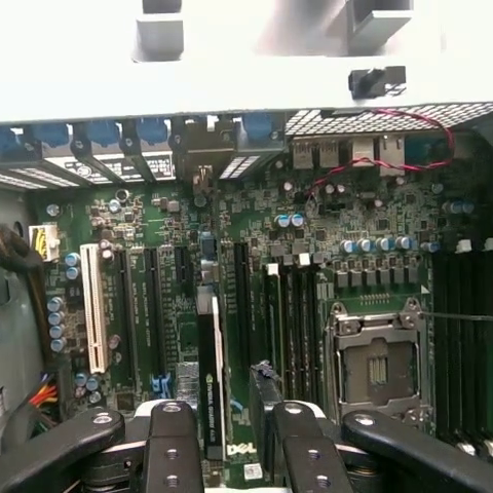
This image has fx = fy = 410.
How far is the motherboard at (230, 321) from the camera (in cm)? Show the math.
Actual size ≈ 31.4 cm
Opposite edges: (52, 345), (488, 287)
Apparent size = √((488 − 52)² + (345 − 287)²) = 440 px
Distance = focal length × actual size / apparent size = 410 × 31.4 / 440 = 29.3 cm
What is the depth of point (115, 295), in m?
0.28
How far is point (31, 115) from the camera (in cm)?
12.7
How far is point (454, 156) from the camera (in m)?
0.27
